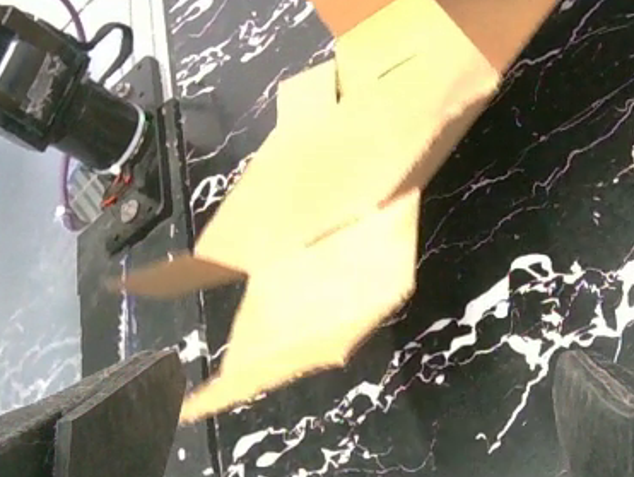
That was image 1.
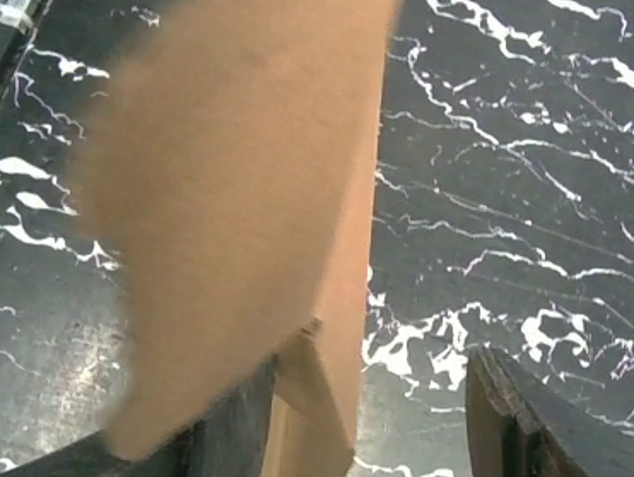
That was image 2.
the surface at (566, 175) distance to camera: 40.6 cm
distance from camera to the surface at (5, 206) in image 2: 36.5 cm
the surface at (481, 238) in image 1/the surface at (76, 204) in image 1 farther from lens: the surface at (76, 204) in image 1
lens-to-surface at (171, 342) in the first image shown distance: 45.9 cm
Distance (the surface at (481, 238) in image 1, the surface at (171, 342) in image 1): 23.4 cm
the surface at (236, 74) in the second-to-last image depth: 53.8 cm
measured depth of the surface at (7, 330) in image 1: 62.2 cm
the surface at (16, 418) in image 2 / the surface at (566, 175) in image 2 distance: 33.2 cm
